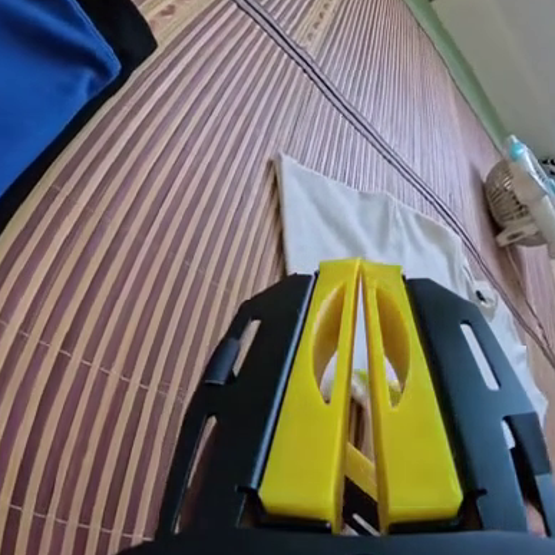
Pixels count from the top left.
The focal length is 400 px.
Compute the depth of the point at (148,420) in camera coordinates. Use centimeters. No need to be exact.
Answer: approx. 29 centimeters
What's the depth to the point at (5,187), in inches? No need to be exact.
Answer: approx. 8 inches
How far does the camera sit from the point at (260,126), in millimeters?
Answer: approx. 479 millimeters
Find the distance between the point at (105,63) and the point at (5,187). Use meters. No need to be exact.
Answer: approx. 0.12 meters
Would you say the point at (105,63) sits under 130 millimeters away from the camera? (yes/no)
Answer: no
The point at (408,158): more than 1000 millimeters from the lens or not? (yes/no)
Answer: no
